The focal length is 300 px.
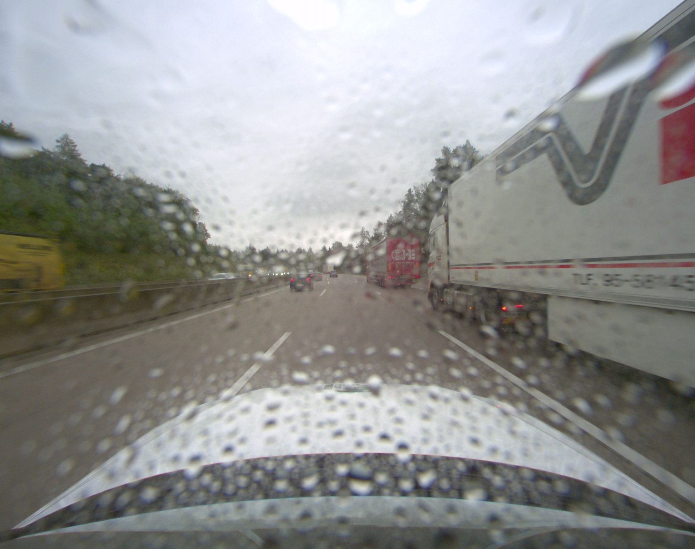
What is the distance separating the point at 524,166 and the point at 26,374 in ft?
29.3

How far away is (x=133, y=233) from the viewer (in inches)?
2031

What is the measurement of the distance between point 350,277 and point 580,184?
18580 mm

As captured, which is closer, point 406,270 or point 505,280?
point 505,280

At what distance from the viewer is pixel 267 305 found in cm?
1367

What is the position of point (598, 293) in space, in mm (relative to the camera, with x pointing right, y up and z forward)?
(3174, -232, 3888)

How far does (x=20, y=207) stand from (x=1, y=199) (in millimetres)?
6827

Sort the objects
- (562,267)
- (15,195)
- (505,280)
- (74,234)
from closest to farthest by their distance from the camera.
(562,267)
(505,280)
(74,234)
(15,195)

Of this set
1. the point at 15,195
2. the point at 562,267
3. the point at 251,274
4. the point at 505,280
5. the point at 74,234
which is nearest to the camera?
the point at 562,267

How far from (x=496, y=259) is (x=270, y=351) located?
5036 mm

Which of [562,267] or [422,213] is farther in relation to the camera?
[422,213]

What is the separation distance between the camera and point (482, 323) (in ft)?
19.9

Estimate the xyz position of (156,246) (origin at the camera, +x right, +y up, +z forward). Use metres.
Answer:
(-38.88, 5.73, 61.49)

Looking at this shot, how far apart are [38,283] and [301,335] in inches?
793

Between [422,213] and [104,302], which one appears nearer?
[104,302]

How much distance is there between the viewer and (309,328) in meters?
8.21

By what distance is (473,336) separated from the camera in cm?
665

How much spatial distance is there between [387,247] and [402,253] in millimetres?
1174

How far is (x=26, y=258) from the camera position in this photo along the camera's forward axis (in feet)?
56.5

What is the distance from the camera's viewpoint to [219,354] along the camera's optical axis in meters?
5.72

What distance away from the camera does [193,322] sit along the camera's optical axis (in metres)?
9.50

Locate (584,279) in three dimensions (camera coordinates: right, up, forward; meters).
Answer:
(3.19, -0.06, 4.12)

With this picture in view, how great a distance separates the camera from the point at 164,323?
9.60 m
